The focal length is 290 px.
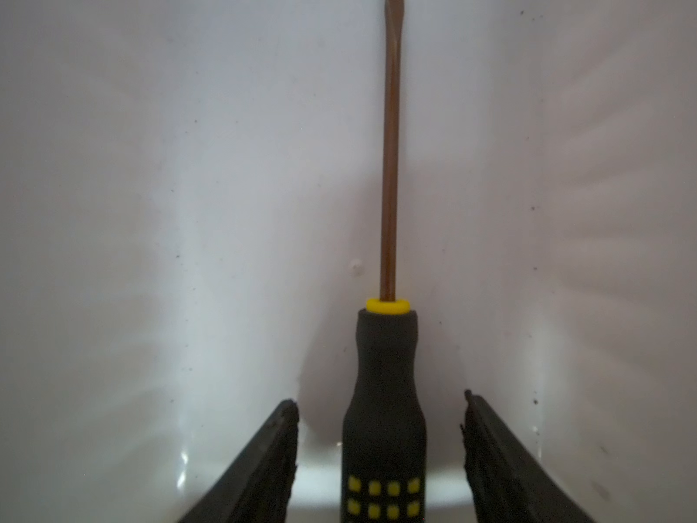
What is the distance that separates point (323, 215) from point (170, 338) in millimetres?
70

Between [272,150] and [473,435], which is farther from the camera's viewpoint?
[272,150]

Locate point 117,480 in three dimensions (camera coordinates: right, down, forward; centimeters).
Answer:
(-7.3, 6.6, 10.4)

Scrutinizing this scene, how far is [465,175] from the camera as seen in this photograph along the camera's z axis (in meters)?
0.098

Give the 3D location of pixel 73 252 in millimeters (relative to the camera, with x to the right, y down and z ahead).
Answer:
(-78, -3, 93)

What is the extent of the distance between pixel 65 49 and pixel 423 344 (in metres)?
0.136

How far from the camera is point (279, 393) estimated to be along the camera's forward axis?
11.4 centimetres

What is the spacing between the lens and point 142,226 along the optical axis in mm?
108

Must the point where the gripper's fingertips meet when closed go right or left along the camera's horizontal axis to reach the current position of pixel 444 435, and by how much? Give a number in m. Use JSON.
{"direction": "right", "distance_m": 0.026}

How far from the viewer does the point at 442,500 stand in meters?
0.105

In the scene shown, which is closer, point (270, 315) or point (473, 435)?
point (473, 435)

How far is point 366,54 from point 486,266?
0.082m

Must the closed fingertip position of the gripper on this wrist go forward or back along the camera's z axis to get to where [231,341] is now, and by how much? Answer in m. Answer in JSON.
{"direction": "forward", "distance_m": 0.020}

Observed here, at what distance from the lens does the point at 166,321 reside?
0.372 ft

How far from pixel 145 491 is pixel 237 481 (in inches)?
2.77

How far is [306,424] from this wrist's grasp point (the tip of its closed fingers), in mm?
32

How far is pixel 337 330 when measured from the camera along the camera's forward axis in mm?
109

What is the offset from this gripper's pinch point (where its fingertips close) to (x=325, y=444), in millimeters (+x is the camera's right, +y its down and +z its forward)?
(-17, 16, 18)

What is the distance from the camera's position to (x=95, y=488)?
0.098 m

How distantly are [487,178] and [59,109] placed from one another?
12.8 cm

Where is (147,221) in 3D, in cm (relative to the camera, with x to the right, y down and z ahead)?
(-6.8, -1.3, 10.9)

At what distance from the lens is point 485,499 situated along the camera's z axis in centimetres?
7.9

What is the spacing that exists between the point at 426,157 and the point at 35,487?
14.0 cm

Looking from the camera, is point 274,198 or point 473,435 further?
point 274,198

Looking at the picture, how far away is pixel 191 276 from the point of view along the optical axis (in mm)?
114
